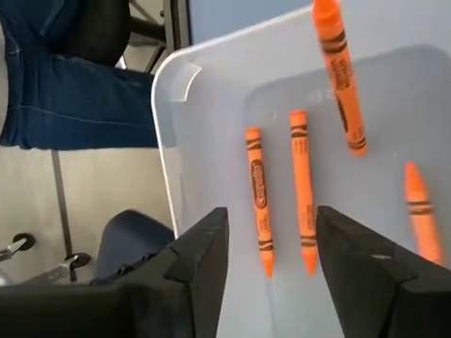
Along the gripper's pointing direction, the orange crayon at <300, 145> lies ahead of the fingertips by 6.0cm.
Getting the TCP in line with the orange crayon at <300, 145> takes 1.8cm right and 1.0cm up.
